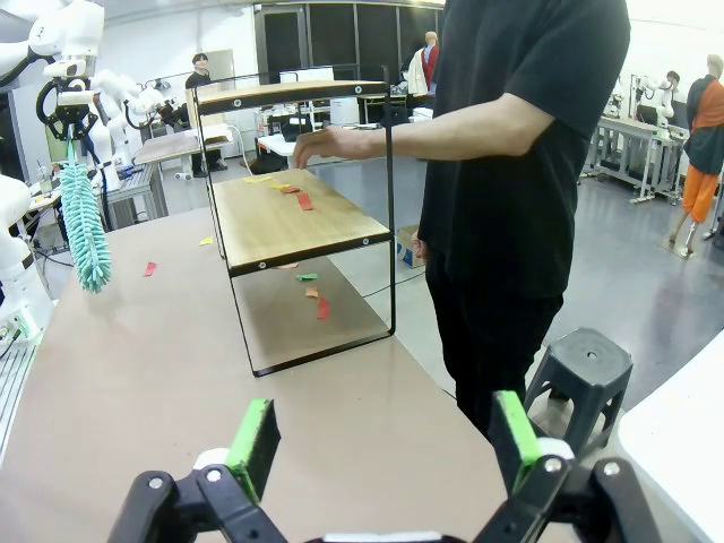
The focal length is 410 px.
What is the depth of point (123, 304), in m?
0.691
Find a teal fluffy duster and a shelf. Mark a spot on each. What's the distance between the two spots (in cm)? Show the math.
Teal fluffy duster: at (85, 232), depth ~ 64.5 cm
Shelf: at (296, 226), depth ~ 53.6 cm
Offset in the image plane ~ 43.9 cm
Depth offset = 64.5 - 53.6 = 10.9 cm
Distance = sqrt(offset in the image plane**2 + depth offset**2) = sqrt(43.9**2 + 10.9**2) = 45.2 cm
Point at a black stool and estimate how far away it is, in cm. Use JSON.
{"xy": [588, 362], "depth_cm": 106.9}
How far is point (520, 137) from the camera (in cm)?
47.6
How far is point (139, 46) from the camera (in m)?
4.476
